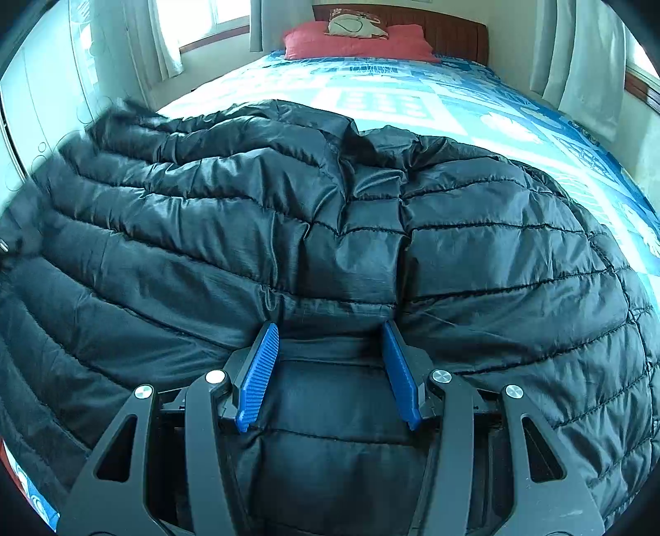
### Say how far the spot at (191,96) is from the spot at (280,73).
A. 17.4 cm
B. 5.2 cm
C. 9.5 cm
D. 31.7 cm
D

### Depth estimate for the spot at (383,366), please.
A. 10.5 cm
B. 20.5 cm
A

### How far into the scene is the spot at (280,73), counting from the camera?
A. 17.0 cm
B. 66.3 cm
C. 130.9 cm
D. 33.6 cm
B

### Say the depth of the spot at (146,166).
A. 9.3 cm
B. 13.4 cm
B

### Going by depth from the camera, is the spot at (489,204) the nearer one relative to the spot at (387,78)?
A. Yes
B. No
A

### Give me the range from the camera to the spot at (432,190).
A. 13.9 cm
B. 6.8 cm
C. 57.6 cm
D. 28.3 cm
A

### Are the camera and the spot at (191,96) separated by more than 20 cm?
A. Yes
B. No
A

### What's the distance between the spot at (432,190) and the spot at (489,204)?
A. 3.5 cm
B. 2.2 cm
A

